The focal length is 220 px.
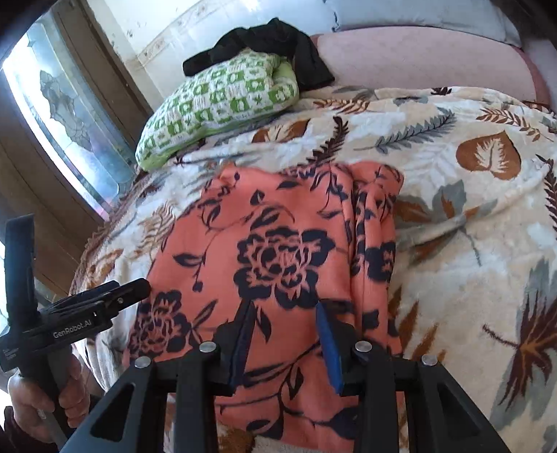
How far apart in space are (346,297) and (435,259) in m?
0.110

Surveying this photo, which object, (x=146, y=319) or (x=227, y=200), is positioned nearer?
(x=146, y=319)

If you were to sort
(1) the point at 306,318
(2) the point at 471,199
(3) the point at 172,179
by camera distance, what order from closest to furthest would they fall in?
(1) the point at 306,318 → (2) the point at 471,199 → (3) the point at 172,179

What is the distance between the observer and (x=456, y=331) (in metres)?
0.112

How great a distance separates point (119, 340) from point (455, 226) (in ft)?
1.371

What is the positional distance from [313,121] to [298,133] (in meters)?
0.038

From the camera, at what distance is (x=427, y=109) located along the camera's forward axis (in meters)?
0.324

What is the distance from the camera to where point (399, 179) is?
0.171 m

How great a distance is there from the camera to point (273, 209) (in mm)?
186

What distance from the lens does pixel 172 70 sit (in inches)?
33.32

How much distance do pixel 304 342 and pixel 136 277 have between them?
0.954 ft

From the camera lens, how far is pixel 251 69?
429mm

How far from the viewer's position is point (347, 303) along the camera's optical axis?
0.366ft

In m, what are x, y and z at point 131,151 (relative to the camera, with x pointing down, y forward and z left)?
(-0.399, 0.917, 0.746)

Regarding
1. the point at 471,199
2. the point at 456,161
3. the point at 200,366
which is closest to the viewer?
the point at 200,366

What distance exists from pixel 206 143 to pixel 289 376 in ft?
1.946

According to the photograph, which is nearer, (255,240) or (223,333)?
(223,333)

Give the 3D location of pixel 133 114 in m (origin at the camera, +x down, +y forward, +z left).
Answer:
(-0.607, 0.886, 0.759)

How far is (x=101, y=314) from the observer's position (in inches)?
4.74

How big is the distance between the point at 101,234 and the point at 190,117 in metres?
0.417

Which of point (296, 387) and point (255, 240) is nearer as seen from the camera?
point (296, 387)

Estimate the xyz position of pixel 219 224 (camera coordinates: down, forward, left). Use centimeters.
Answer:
(-0.3, 20.0, 5.4)

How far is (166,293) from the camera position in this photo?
165 mm
